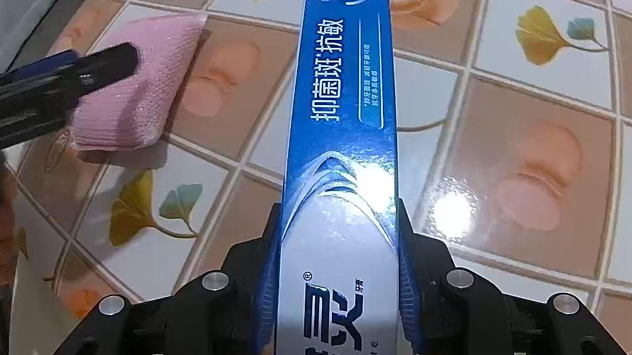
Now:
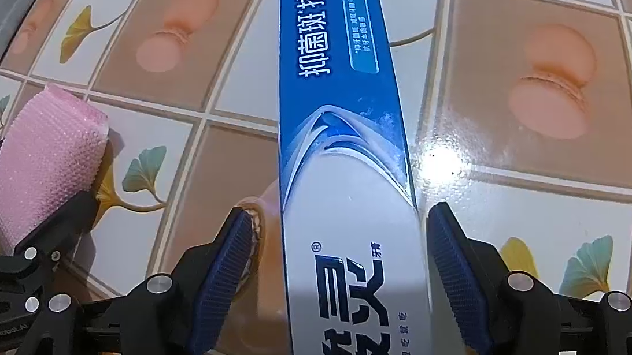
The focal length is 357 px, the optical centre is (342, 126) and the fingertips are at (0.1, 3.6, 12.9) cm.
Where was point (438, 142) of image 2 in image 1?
[430, 221]
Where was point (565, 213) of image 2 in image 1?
[525, 290]
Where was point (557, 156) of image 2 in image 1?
[528, 243]
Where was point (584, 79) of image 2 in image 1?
[568, 179]
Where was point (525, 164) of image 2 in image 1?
[499, 248]
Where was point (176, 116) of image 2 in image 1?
[213, 160]
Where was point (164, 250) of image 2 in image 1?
[192, 273]
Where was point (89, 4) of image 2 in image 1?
[137, 28]
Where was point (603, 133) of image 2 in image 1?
[574, 228]
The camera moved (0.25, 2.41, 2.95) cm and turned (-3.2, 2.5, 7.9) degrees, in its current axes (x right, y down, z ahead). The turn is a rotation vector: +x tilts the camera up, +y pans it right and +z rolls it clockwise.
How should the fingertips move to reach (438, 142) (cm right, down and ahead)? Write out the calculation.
Match in image 1: (430, 221)
Lens distortion: too large to triangulate
Estimated depth ≈ 13.5 cm
Right of the camera = (x - centre x) × depth / focal length = (438 - 342) × 13.5 / 357 = 3.6 cm
Down from the camera = (y - centre y) × depth / focal length = (142 - 126) × 13.5 / 357 = 0.6 cm
From the fingertips = (right, down, depth) - fingertips = (3.6, 0.6, 13.5) - (0.1, 3.6, 12.9) = (3.5, -3.0, 0.6) cm
Is that point where the fingertips would close? no
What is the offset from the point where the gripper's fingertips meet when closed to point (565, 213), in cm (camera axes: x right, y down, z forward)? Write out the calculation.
Match in image 1: (525, 290)
Lens distortion: too large to triangulate
Estimated depth ≈ 11.4 cm
Right of the camera ≈ 8.5 cm
Down from the camera ≈ 3.3 cm
From the fingertips = (right, down, depth) - fingertips = (8.5, 3.3, 11.4) - (0.1, 3.6, 12.9) = (8.4, -0.3, -1.5) cm
Is that point where the fingertips would close? no
